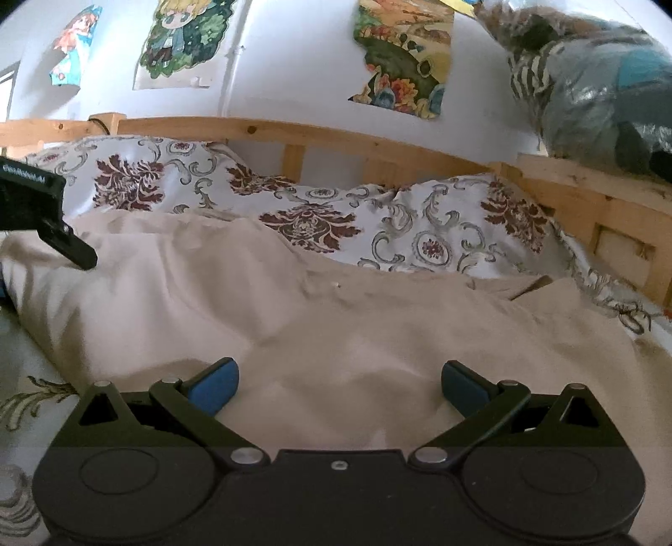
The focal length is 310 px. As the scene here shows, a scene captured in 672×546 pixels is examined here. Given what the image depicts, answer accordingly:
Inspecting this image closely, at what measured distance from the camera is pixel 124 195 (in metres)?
0.40

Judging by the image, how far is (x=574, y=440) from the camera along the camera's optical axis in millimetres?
50

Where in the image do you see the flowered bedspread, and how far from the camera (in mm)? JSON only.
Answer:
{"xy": [429, 240], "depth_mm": 468}

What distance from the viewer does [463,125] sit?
703 millimetres

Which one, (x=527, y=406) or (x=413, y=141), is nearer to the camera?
(x=527, y=406)

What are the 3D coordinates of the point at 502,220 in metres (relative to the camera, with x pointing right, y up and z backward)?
(0.279, 0.119, -0.480)

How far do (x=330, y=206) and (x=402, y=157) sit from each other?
0.28m

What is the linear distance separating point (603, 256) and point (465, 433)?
0.56 metres

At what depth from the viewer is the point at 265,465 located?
0.05 metres

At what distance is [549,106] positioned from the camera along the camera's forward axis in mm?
432

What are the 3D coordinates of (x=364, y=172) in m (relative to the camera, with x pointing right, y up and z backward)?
(0.057, 0.271, -0.689)

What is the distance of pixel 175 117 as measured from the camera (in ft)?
1.98

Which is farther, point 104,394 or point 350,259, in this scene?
point 350,259

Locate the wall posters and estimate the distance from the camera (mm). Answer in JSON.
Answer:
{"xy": [404, 55], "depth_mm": 626}

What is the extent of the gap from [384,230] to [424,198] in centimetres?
15.4

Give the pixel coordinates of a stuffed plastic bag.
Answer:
[595, 93]

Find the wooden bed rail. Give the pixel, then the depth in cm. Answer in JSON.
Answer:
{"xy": [336, 137], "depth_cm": 65.2}

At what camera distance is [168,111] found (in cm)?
64.0

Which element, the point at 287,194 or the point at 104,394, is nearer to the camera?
the point at 104,394

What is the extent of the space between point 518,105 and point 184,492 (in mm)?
862

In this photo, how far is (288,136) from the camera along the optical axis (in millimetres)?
645
